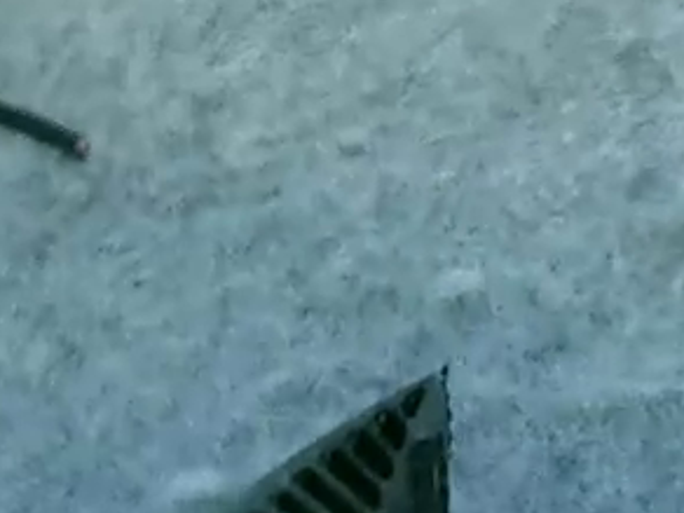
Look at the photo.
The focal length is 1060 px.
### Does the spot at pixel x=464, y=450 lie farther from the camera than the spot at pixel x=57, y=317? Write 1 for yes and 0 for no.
0

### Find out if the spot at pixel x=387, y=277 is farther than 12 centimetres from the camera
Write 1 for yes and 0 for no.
1

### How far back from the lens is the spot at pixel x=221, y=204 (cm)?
23.0 centimetres.

